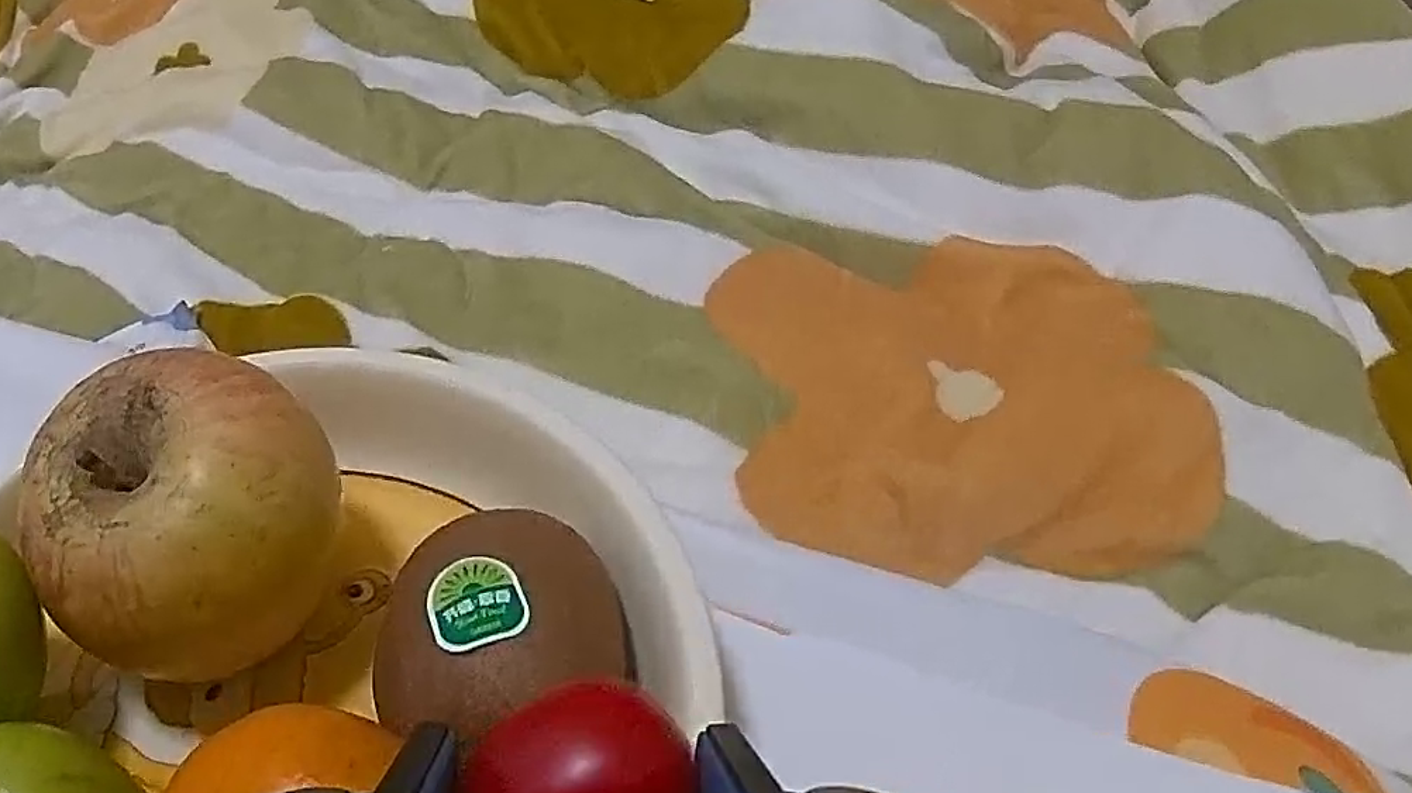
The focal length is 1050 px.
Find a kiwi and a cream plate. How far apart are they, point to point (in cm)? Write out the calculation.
Kiwi: at (502, 614), depth ≈ 18.7 cm
Cream plate: at (664, 565), depth ≈ 20.1 cm
Difference across the image ≈ 3.1 cm
Depth difference = 20.1 − 18.7 = 1.4 cm
Total distance = √(difference across the image² + depth difference²) = √(3.1² + 1.4²) = 3.4 cm
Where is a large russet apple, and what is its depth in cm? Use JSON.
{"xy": [178, 516], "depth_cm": 18.8}
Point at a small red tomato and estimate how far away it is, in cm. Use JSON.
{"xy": [575, 783], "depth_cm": 12.9}
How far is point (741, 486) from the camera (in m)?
0.470
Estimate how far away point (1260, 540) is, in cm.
41.4
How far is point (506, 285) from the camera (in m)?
0.585
